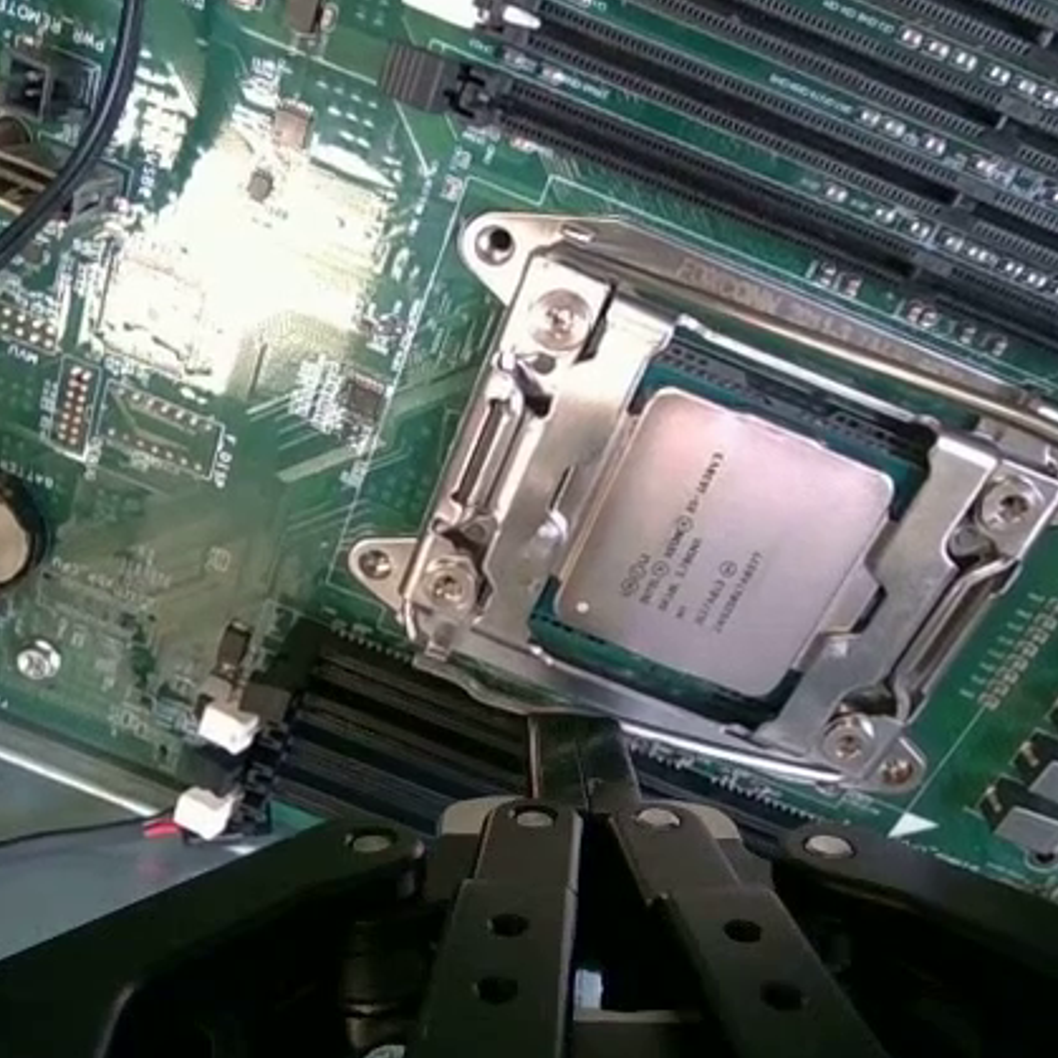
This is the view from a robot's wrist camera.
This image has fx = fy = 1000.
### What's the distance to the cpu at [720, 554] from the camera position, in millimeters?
approximately 146 millimeters

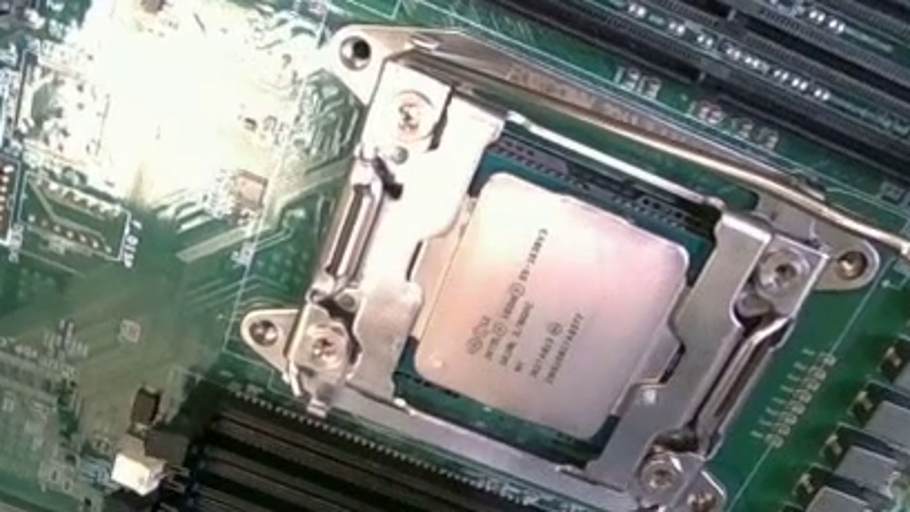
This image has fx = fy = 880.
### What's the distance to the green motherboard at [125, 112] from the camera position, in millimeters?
approximately 153 millimeters

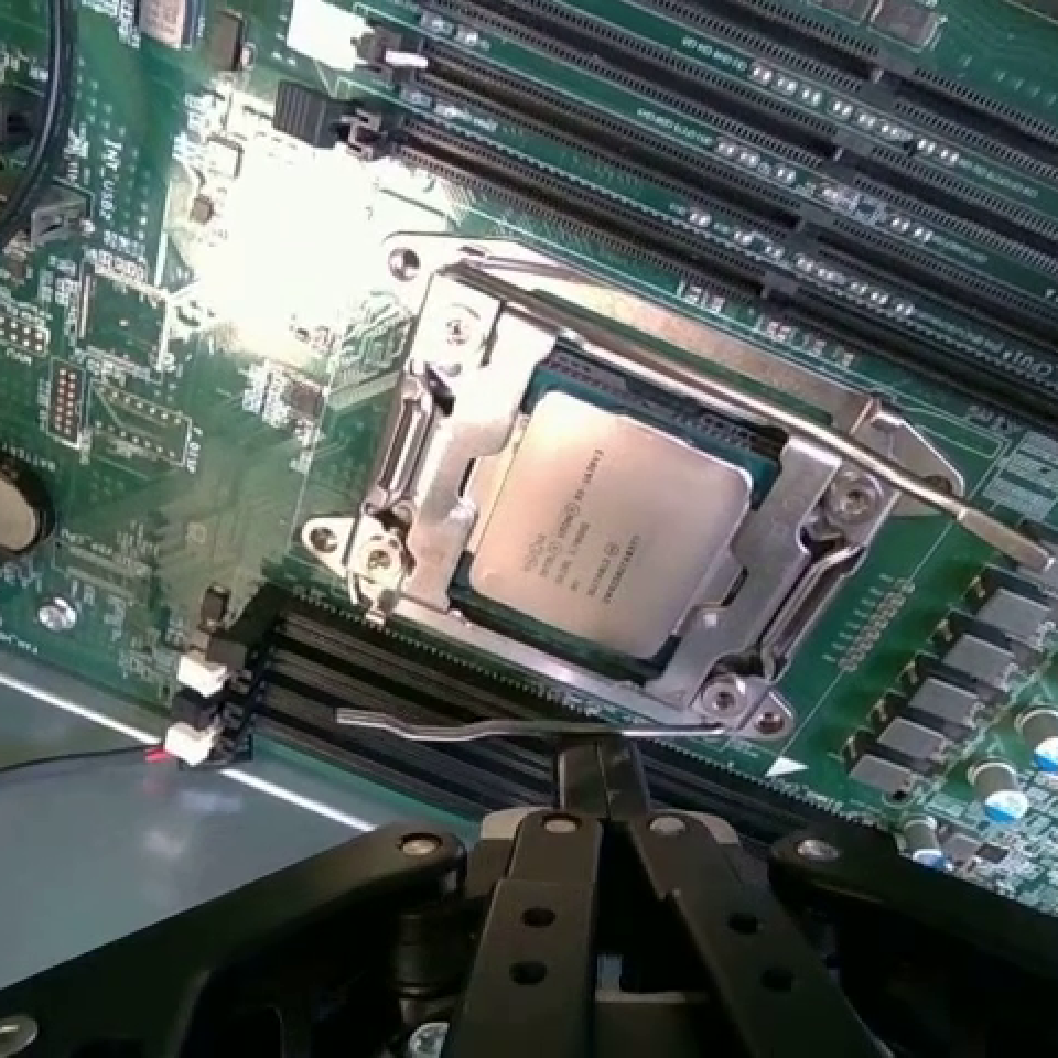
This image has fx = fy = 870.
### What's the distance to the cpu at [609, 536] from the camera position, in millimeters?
approximately 147 millimeters

